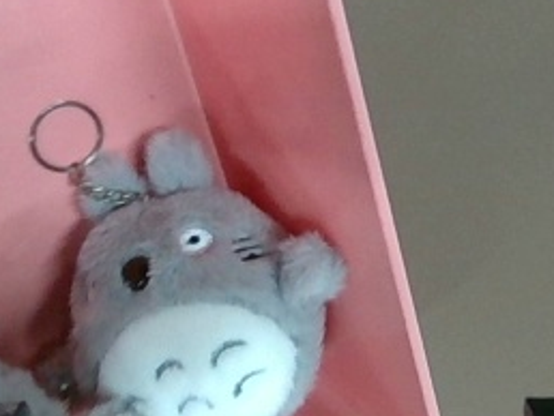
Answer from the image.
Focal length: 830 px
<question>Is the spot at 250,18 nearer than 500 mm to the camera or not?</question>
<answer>Yes</answer>
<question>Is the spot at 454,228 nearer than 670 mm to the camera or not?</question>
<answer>Yes</answer>
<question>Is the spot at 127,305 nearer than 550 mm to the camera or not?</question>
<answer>Yes</answer>
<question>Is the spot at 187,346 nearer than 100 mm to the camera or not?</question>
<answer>No</answer>
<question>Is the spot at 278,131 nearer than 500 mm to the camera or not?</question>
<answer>Yes</answer>
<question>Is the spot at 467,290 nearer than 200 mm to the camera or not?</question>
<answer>No</answer>
